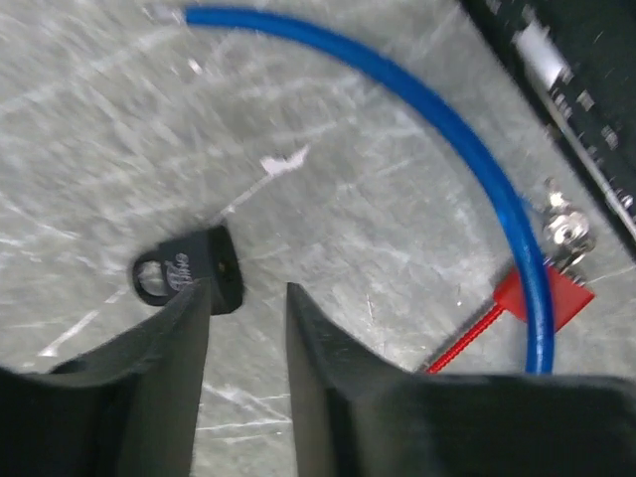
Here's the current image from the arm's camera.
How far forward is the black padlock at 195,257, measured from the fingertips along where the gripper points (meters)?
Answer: Looks like 0.090 m.
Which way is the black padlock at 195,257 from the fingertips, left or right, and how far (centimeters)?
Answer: Probably 4.2 cm to the left.
